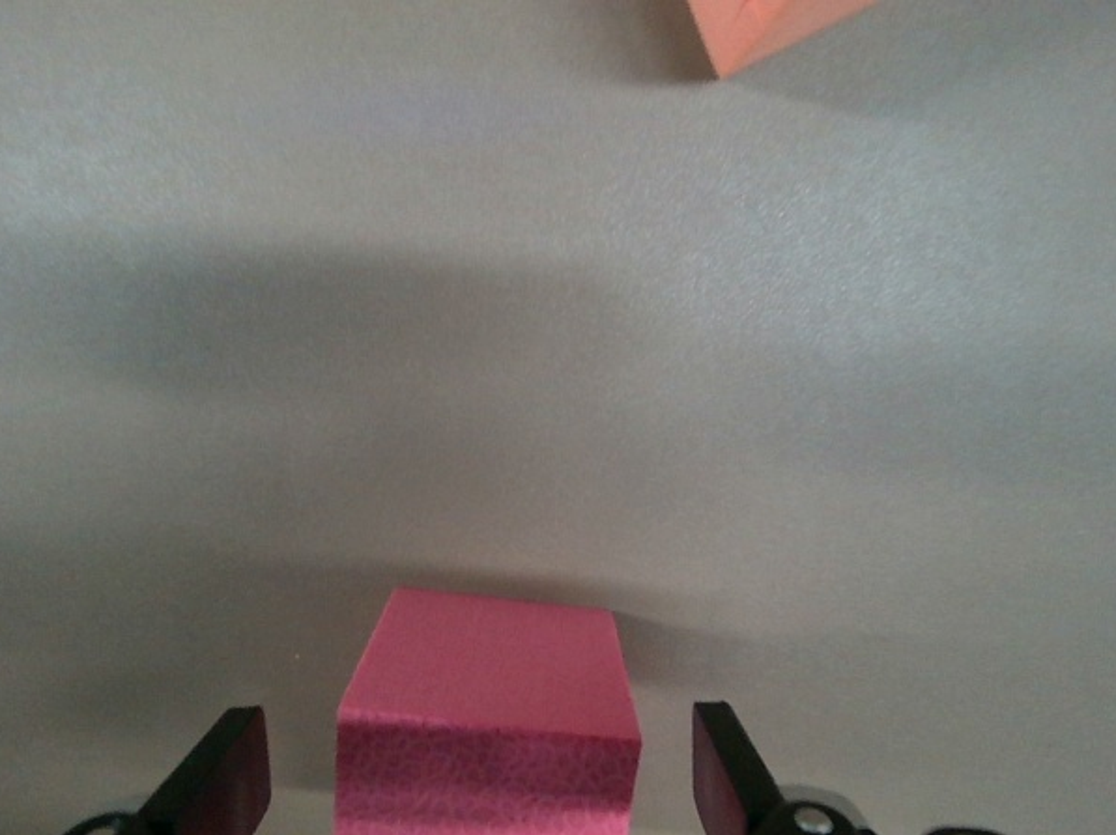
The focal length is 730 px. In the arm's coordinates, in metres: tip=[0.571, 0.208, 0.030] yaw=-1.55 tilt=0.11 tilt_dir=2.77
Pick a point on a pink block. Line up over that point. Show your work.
Pink block: pixel (490, 738)
Where the gripper would land: (482, 714)
Offset right in the picture ≈ 0.004 m
Offset up in the picture ≈ 0.010 m (as if seen from straight overhead; perspective puts the point's pixel below the landing spot)
Picture right, in the arm's axes = (cos(yaw), sin(yaw)) = (cos(-1.55), sin(-1.55)) = (0.021, -1.000)
Picture up, in the arm's axes = (-sin(yaw), cos(yaw)) = (1.000, 0.021)
Move = offset right · picture right + offset up · picture up = 0.004 · (0.021, -1.000) + 0.010 · (1.000, 0.021) = (0.010, -0.004) m
Goal = tip + move = (0.571, 0.208) + (0.010, -0.004) = (0.581, 0.204) m
Distance to move = √(0.010² + (-0.004)²) = 0.011 m
Lined up before the move (within 0.02 m)? 0.011 < 0.02, so yes
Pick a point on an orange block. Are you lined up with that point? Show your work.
Orange block: pixel (743, 32)
Where the gripper would land: (482, 714)
Offset right in the picture ≈ 0.052 m
Offset up in the picture ≈ 0.141 m
Picture right, in the arm's axes = (cos(yaw), sin(yaw)) = (cos(-1.55), sin(-1.55)) = (0.021, -1.000)
Picture up, in the arm's axes = (-sin(yaw), cos(yaw)) = (1.000, 0.021)
Move = offset right · picture right + offset up · picture up = 0.052 · (0.021, -1.000) + 0.141 · (1.000, 0.021) = (0.142, -0.049) m
Goal = tip + move = (0.571, 0.208) + (0.142, -0.049) = (0.713, 0.159) m
Distance to move = √(0.142² + (-0.049)²) = 0.150 m
Lined up (within 0.02 m)? 0.150 ≥ 0.02, so no
